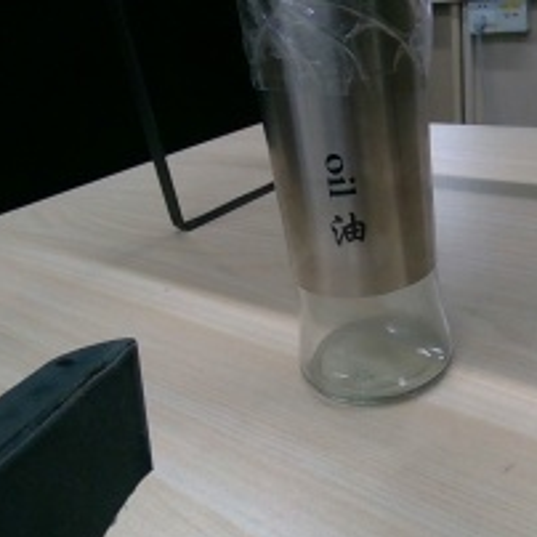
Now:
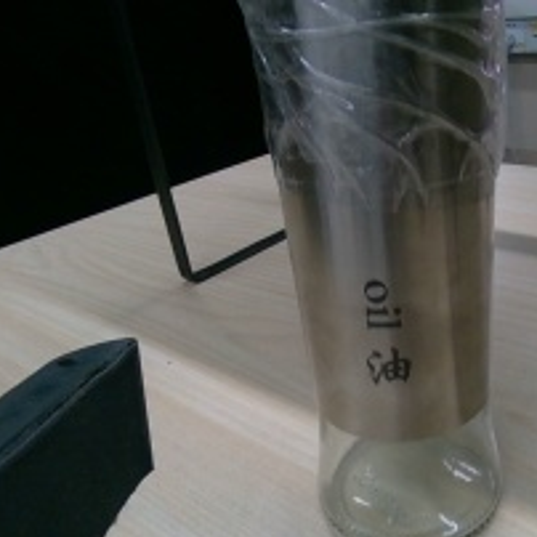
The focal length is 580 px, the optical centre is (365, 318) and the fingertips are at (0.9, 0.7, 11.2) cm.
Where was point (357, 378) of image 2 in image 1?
[325, 243]
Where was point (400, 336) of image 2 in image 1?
[355, 202]
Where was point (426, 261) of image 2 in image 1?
[373, 138]
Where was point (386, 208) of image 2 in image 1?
[339, 92]
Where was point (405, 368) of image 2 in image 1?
[361, 229]
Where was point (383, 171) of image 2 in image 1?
[335, 62]
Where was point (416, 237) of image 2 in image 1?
[363, 117]
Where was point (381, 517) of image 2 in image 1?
[353, 379]
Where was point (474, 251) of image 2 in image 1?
[411, 131]
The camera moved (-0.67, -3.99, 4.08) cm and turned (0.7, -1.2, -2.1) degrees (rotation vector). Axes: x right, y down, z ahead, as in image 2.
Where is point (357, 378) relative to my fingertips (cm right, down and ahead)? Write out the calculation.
In image 1: (325, 243)
Lens distortion: small
With the camera's turn undone = (325, 243) rotated by (-0.7, 1.2, 2.1) degrees = (340, 249)
Disparity in y = 249 - 378 = -129 px
Pixels from centre = 249 - 318 = -69 px
Depth = (focal length * move down - pixels from centre * move ahead) / disparity = (580 * (-3.99) - (-69) * 4.08) / (-129) = (-2314.2 - (-281.52)) / (-129) = -2032.68 / (-129) = 15.8 cm
Right of the camera = (x - centre x) * depth / focal length = (357 - 365) * 15.8 / 580 = -0.2 cm
Down from the camera = (y - centre y) * depth / focal length = (378 - 318) * 15.8 / 580 = 1.6 cm
Offset = (right, down, depth) - fingertips = (-0.2, 1.6, 15.8) - (0.9, 0.7, 11.2) = (-1.1, 0.9, 4.6) cm
Is that point where the fingertips would close? no
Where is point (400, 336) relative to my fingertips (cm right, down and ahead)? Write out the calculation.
In image 1: (355, 202)
Lens distortion: small
With the camera's turn undone = (355, 202) rotated by (-0.7, 1.2, 2.1) degrees = (371, 209)
Disparity in y = 209 - 336 = -127 px
Pixels from centre = 209 - 318 = -109 px
Depth = (focal length * move down - pixels from centre * move ahead) / disparity = (580 * (-3.99) - (-109) * 4.08) / (-127) = (-2314.2 - (-444.72)) / (-127) = -1869.48 / (-127) = 14.7 cm
Right of the camera = (x - centre x) * depth / focal length = (400 - 365) * 14.7 / 580 = 0.9 cm
Down from the camera = (y - centre y) * depth / focal length = (336 - 318) * 14.7 / 580 = 0.5 cm
Offset = (right, down, depth) - fingertips = (0.9, 0.5, 14.7) - (0.9, 0.7, 11.2) = (0.0, -0.2, 3.5) cm
Is that point where the fingertips would close? no
